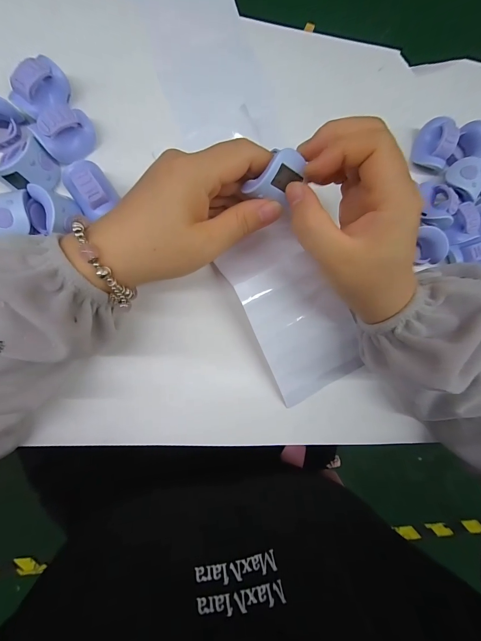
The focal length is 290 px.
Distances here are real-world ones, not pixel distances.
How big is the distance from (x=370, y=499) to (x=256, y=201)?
1264 millimetres

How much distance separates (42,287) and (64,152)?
13.0cm

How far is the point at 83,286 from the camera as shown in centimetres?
16.7

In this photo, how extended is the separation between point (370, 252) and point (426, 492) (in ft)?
3.97

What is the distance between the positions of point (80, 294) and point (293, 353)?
16.2 centimetres

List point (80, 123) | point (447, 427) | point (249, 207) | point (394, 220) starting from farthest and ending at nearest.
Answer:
1. point (447, 427)
2. point (80, 123)
3. point (249, 207)
4. point (394, 220)

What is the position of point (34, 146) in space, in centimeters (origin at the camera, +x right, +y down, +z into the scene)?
(-14.5, -12.2, 20.6)

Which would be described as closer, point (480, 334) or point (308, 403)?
point (480, 334)

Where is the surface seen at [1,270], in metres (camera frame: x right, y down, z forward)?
(-0.122, -0.026, 0.149)

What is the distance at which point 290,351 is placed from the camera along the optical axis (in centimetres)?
24.5

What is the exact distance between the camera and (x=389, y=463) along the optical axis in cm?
108.4

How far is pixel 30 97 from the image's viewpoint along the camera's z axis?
0.686ft

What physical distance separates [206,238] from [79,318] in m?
0.09

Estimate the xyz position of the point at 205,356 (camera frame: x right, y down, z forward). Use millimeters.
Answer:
(-31, 33, 264)

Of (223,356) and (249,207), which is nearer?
(249,207)

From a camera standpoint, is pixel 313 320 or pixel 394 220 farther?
pixel 313 320

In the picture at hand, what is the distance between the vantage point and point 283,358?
0.24m

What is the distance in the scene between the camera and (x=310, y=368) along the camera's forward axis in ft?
0.83

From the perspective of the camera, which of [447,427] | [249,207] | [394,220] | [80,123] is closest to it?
[394,220]

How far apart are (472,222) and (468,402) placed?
0.16m

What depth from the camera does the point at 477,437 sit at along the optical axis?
0.23m

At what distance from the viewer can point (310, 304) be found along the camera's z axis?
242mm

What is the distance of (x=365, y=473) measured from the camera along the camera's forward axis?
3.644ft
